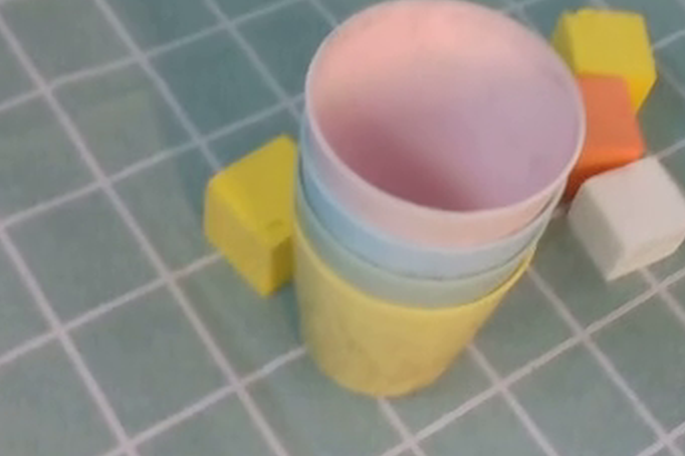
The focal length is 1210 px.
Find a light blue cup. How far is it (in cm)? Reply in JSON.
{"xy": [422, 292], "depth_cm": 34.6}
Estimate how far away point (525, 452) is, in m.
0.423
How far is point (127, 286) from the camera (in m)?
0.429
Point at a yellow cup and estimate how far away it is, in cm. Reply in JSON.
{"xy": [374, 346], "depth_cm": 38.1}
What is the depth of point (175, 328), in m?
0.423
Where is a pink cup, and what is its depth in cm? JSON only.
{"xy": [444, 119], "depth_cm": 38.2}
